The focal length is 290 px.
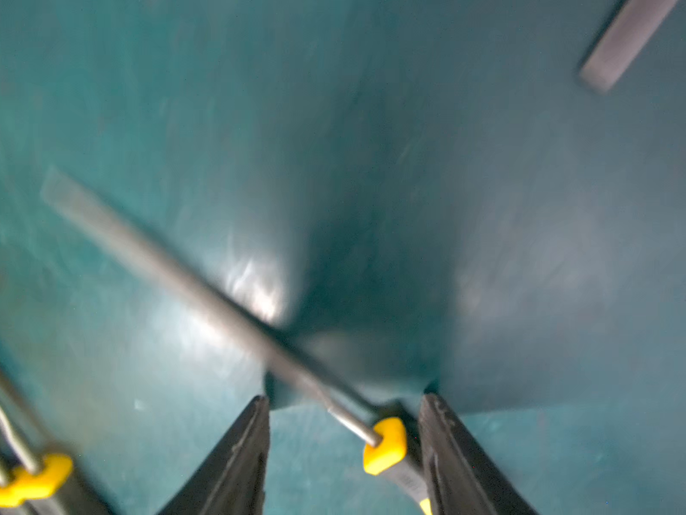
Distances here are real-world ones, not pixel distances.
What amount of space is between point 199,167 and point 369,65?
0.158 feet

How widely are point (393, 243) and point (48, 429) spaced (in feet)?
0.487

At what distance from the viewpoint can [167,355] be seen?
9.5 centimetres

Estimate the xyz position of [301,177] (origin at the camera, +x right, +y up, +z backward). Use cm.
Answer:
(-1.1, 1.9, -7.4)

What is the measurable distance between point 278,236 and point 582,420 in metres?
0.115

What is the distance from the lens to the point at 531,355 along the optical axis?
92 millimetres

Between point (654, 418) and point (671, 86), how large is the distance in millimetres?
95

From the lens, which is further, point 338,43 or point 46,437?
point 46,437

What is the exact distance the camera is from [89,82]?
6.7 cm

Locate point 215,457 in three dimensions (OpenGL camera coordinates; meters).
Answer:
(-0.034, -0.049, -0.075)

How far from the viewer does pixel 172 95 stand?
68 millimetres

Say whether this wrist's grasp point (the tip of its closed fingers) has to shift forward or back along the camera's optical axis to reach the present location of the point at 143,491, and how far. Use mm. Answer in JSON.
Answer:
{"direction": "forward", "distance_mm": 25}

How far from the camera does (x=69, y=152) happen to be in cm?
7.3

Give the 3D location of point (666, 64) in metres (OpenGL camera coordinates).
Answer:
(0.069, 0.038, -0.064)

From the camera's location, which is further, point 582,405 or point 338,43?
point 582,405

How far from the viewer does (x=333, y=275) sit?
8.3 centimetres

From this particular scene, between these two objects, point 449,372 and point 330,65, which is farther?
point 449,372

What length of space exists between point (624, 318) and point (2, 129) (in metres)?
0.177

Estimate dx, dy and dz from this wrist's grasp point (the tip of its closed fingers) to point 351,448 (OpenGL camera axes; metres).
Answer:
(0.007, -0.016, -0.012)

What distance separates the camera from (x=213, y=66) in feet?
0.215

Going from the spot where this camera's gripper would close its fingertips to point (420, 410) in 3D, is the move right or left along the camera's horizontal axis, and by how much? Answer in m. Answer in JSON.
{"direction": "right", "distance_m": 0.030}

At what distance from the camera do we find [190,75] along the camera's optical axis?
0.066m

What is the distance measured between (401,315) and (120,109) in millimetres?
91

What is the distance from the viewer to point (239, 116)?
0.069m

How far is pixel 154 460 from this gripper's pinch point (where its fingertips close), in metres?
0.079
